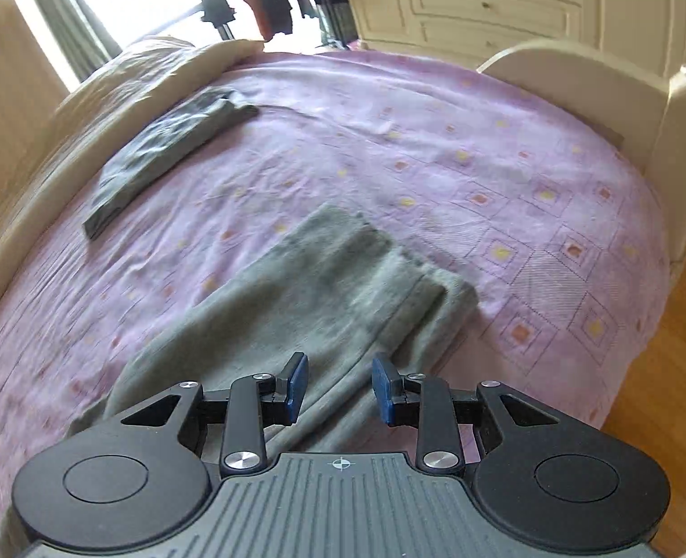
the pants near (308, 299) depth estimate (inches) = 9
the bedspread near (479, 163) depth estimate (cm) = 27
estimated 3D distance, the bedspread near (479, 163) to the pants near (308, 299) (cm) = 19
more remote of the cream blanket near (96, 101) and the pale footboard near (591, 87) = cream blanket
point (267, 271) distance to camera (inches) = 9
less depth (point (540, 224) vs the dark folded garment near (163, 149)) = point (540, 224)
